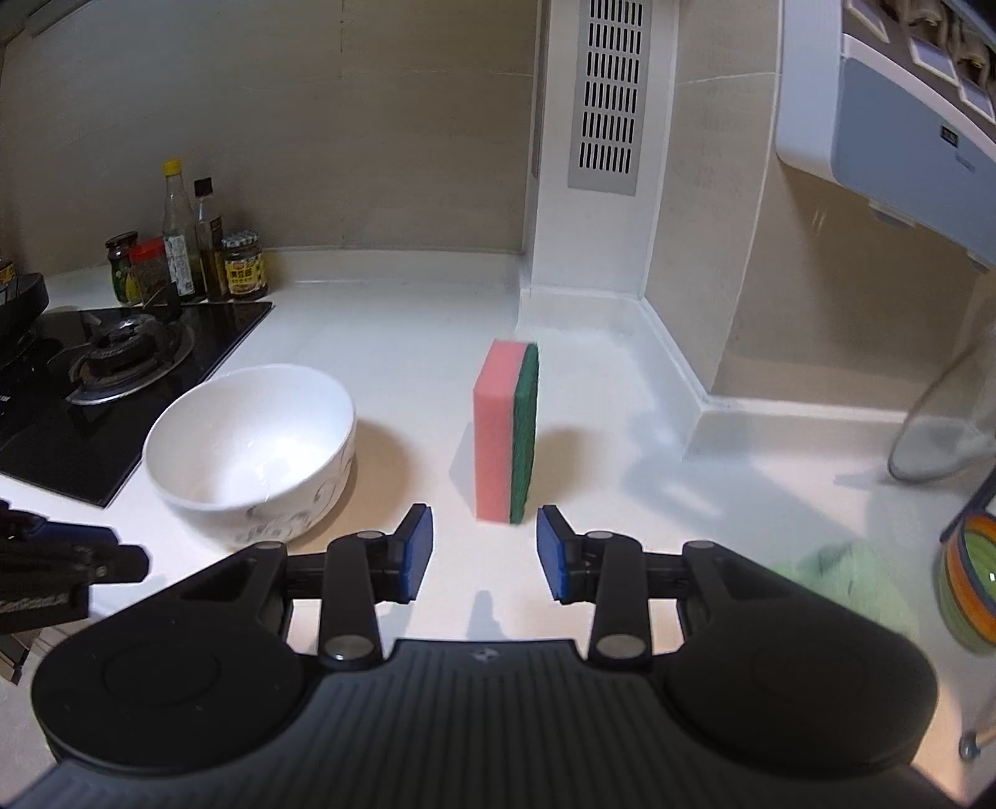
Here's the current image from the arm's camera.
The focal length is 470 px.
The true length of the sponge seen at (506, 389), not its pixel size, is 137 mm.
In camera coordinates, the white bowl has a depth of 346 mm.
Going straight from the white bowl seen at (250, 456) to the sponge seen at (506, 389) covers 223 mm.
